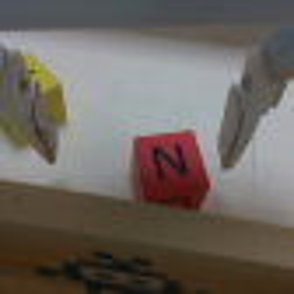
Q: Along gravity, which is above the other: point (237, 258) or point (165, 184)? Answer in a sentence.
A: Point (237, 258) is higher.
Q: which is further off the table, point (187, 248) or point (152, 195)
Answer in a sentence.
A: It's point (187, 248).
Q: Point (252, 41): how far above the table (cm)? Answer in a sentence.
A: Its height is 0.0 centimetres.
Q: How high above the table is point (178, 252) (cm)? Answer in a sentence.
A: Its height is 6.3 centimetres.
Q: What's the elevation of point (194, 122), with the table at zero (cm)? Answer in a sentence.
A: Its height is 0.0 centimetres.
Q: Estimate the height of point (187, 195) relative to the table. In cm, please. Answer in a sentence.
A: It's 2.8 centimetres up.
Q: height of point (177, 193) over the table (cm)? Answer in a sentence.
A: It's 3.1 centimetres up.
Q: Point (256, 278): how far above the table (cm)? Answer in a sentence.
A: It's 4.8 centimetres up.
